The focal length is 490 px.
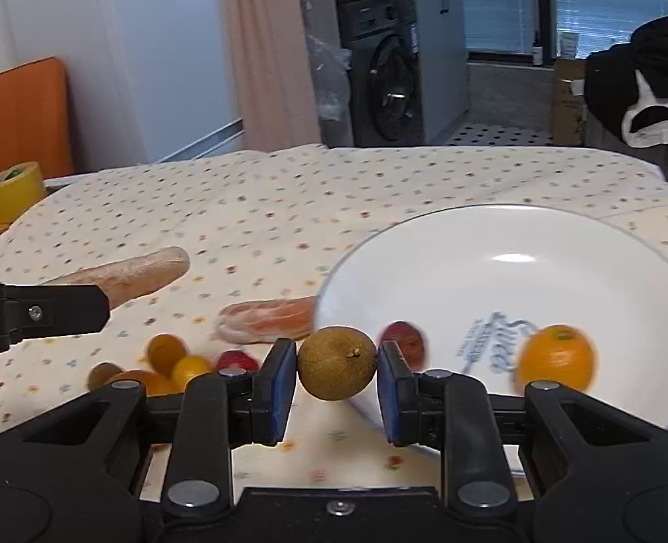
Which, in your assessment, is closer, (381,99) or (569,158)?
(569,158)

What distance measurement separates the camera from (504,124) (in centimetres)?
262.3

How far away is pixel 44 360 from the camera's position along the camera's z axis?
296mm

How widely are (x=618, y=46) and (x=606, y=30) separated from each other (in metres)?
1.559

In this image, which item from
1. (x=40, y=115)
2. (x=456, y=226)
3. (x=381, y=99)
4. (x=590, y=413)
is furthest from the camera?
(x=381, y=99)

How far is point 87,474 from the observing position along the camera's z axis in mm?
58

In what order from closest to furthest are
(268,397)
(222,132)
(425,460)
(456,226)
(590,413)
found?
(590,413), (268,397), (425,460), (456,226), (222,132)

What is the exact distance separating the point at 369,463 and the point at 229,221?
0.912ft

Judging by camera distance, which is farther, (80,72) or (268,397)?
(80,72)

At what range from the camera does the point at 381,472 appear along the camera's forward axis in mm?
210

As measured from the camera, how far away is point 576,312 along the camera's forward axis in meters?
0.266

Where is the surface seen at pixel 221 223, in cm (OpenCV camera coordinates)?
(-10.0, -4.2, 43.1)

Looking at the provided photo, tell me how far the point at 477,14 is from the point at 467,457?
2.937m

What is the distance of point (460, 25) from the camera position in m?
2.368

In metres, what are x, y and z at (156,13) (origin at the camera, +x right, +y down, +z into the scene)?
(-0.400, -0.567, 0.946)

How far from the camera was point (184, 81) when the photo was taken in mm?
1068

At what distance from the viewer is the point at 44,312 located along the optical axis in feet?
0.463

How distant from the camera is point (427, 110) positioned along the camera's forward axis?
2.202m

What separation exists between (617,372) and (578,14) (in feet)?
8.774

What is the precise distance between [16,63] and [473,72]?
2.307m

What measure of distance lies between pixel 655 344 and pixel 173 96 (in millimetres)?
1090

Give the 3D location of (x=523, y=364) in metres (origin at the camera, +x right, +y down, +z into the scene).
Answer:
(0.089, 0.045, 0.219)
